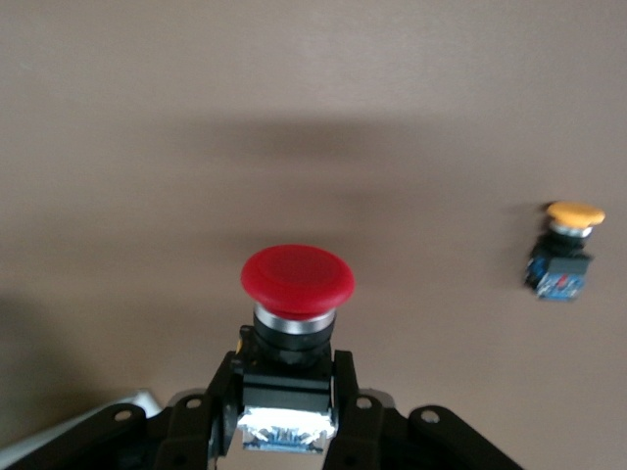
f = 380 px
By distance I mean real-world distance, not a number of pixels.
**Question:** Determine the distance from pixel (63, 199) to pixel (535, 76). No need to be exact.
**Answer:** 42 cm

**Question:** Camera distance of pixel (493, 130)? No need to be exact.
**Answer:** 30 cm

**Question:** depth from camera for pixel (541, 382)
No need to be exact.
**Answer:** 39 cm

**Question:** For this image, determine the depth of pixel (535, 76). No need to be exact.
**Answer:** 29 cm

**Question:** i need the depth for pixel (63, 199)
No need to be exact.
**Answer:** 35 cm

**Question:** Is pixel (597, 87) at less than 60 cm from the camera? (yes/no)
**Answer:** yes

